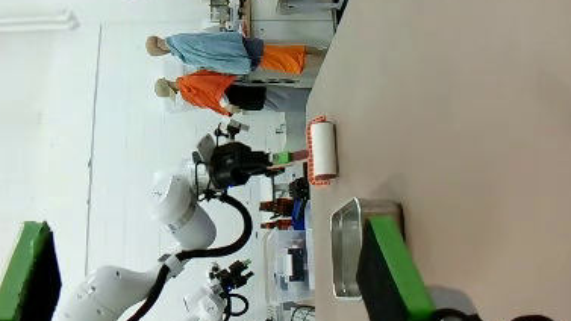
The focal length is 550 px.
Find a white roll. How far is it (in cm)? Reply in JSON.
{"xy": [324, 129], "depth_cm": 102.5}
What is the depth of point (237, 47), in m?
4.975
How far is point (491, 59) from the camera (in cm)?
41.0
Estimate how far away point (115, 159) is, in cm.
507.7
